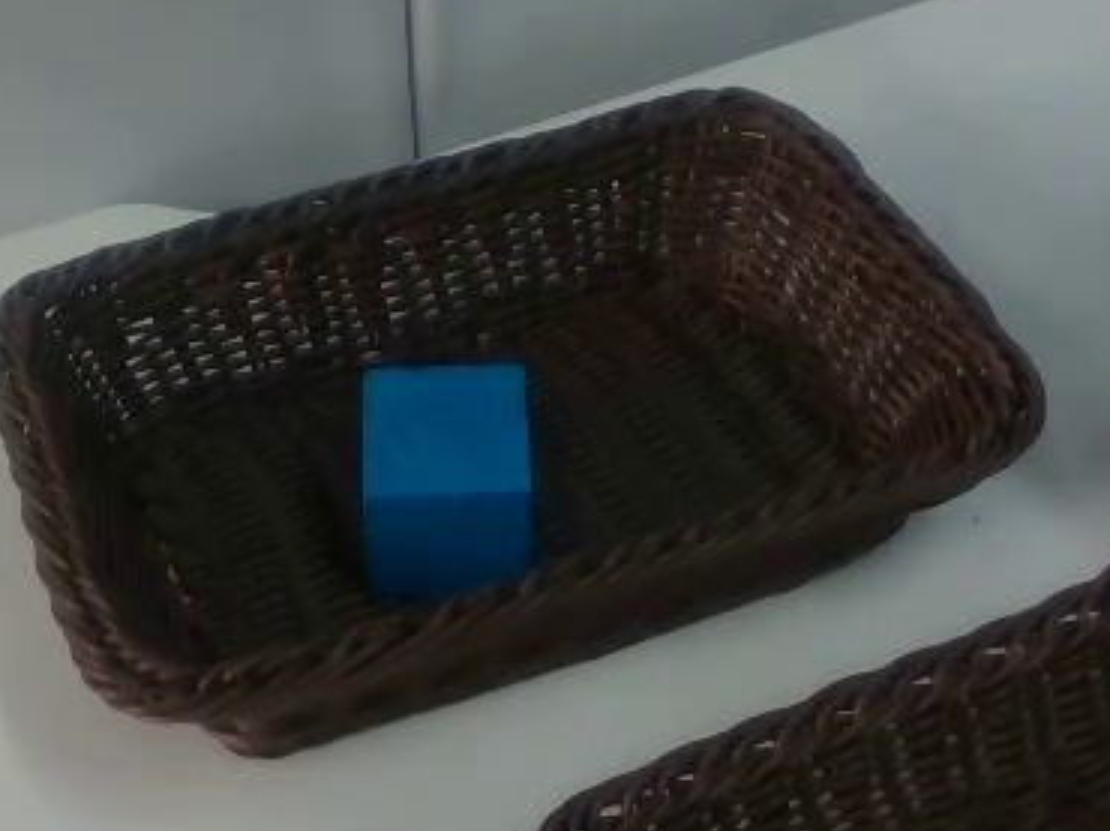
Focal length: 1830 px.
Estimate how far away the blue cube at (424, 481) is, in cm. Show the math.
True size ≈ 5.0 cm
Endpoints: (361, 481), (535, 481)
Size in pixels = 535 - 361 = 174 px
Depth = focal length × true size / size in pixels = 1830 × 5.0 / 174 = 52.6 cm
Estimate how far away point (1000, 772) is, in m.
0.50
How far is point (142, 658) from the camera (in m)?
0.48
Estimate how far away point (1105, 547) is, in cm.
58.5
